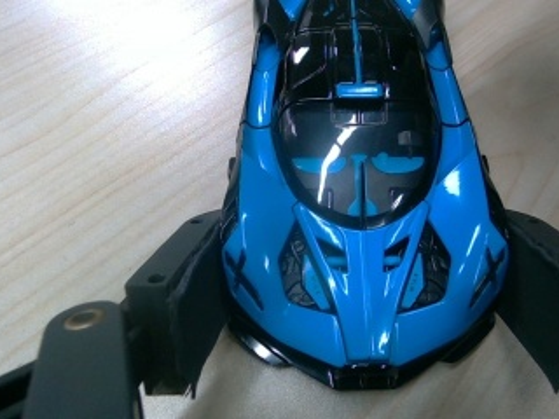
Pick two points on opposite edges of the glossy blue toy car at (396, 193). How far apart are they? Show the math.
True size ≈ 5.9 cm
Edge pixels: (227, 193), (495, 193)
Apparent size = 495 - 227 = 268 px
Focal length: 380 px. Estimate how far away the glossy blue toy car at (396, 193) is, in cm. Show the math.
Depth = focal length · true size / apparent size = 380 · 5.9 / 268 = 8.4 cm
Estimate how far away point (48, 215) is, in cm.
11.6
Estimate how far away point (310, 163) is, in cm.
8.1
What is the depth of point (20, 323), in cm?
10.0
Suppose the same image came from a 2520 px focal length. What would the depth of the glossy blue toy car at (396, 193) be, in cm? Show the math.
Depth = focal length · true size / apparent size = 2520 · 5.9 / 268 = 55.5 cm
